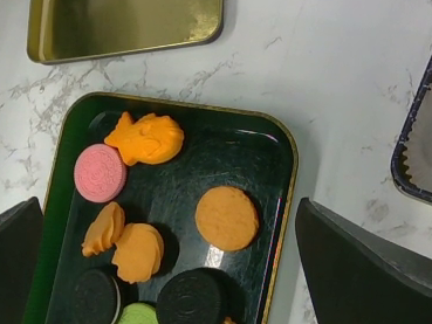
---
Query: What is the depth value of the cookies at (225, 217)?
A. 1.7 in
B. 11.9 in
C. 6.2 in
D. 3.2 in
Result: B
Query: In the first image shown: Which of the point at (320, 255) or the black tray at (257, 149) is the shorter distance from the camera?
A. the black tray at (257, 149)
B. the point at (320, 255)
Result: B
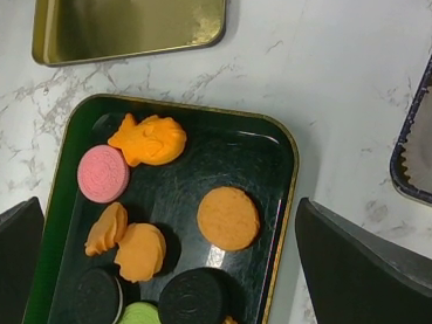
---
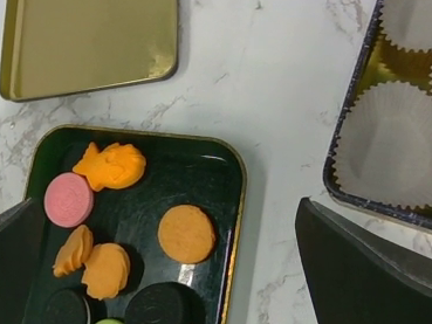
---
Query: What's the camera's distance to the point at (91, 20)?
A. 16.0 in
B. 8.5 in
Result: A
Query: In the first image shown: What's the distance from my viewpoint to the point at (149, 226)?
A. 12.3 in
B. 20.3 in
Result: A
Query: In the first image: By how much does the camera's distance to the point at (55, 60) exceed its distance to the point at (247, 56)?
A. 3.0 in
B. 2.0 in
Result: B
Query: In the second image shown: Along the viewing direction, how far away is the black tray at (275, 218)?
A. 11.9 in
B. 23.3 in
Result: A
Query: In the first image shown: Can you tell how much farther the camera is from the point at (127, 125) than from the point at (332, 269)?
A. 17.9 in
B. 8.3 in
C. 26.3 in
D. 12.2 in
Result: B
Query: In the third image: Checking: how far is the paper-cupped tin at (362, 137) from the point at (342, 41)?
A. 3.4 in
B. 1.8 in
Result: A
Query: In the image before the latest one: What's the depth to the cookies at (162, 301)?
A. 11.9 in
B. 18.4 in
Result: A
